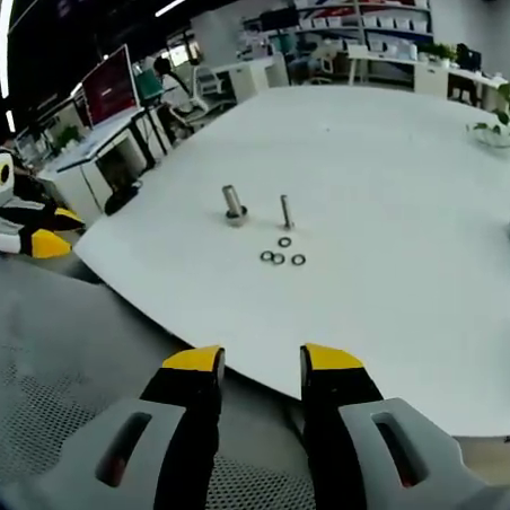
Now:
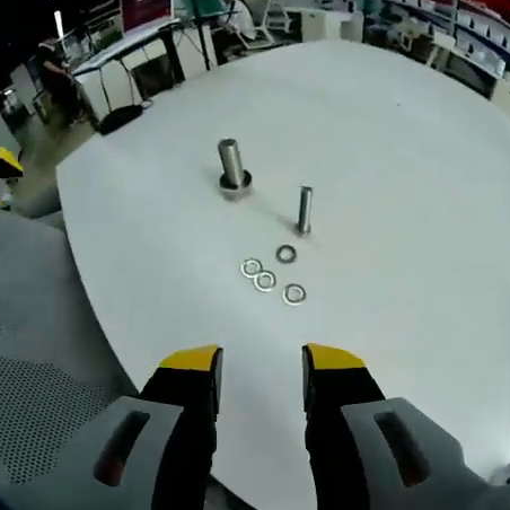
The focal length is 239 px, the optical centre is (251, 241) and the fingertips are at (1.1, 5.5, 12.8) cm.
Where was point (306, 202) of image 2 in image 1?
[286, 205]
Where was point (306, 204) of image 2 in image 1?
[286, 207]
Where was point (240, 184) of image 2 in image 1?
[241, 213]
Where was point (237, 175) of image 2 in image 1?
[237, 208]
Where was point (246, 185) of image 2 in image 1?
[244, 214]
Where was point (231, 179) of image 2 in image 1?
[234, 211]
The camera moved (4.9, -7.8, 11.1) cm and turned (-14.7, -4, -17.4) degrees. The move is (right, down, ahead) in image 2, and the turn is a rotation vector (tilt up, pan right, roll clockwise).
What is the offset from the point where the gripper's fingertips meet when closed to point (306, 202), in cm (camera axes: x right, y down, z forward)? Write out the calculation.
Match in image 1: (286, 205)
Lens distortion: small
Without the rotation = (286, 205) rotated by (14.7, 4, 17.4) degrees = (326, 155)
Parallax in y = 155 - 202 = -47 px
Pixels from centre = 155 - 241 = -86 px
Depth = (focal length × move down - pixels from centre × move ahead) / parallax = (239 × (-7.8) - (-86) × 11.1) / (-47) = (-1864.2 - (-954.6)) / (-47) = -909.6 / (-47) = 19.4 cm
Right of the camera ≈ 4.5 cm
Down from the camera ≈ -3.3 cm
From the fingertips = (right, down, depth) - fingertips = (4.5, -3.3, 19.4) - (1.1, 5.5, 12.8) = (3.4, -8.8, 6.6) cm
If I closed now, would that point be between the fingertips? no
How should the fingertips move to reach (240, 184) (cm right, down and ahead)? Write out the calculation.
Match in image 1: (241, 213)
Lens distortion: small
Without the rotation = (241, 213) rotated by (14.7, 4, 17.4) degrees = (277, 149)
Parallax in x = 277 - 240 = 37 px
Pixels from centre = 277 - 251 = 26 px
Depth = (focal length × move right - pixels from centre × move ahead) / parallax = (239 × 4.9 - 26 × 11.1) / 37 = (1171.1 - 288.6) / 37 = 882.5 / 37 = 23.9 cm
Right of the camera = (x - centre x) × depth / focal length = (240 - 251) × 23.9 / 239 = -1.1 cm
Down from the camera = (y - centre y) × depth / focal length = (184 - 241) × 23.9 / 239 = -5.7 cm
From the fingertips = (right, down, depth) - fingertips = (-1.1, -5.7, 23.9) - (1.1, 5.5, 12.8) = (-2.2, -11.2, 11.1) cm
If I closed now, would that point be between the fingertips? no
